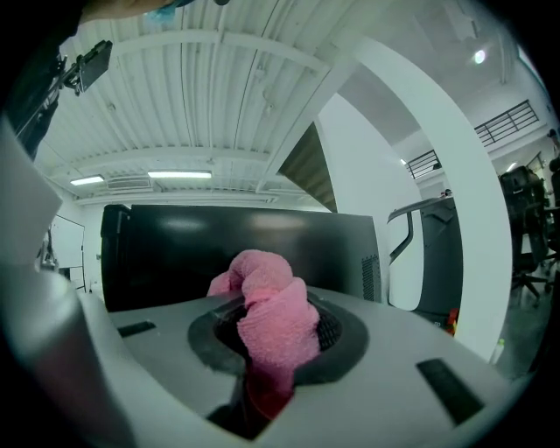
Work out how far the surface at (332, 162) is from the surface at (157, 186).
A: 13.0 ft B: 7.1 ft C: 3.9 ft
A: 13.0 ft

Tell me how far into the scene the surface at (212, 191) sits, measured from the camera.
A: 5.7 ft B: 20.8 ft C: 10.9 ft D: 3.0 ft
C: 10.9 ft

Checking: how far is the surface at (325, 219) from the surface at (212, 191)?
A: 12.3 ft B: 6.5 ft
A: 12.3 ft

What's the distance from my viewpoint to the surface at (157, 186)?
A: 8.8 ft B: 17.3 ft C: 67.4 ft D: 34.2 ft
A: 8.8 ft

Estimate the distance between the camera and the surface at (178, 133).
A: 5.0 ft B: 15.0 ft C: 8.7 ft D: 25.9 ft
A: 5.0 ft

